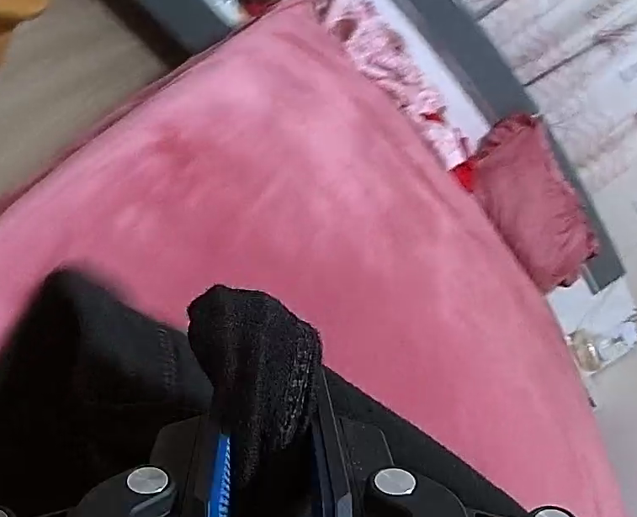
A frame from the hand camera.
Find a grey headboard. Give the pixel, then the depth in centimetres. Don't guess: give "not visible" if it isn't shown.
(448, 13), 162cm

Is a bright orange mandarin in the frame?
no

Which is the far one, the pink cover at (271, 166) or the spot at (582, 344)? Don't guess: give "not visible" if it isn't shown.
spot at (582, 344)

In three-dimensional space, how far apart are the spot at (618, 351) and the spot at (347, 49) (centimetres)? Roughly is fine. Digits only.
190

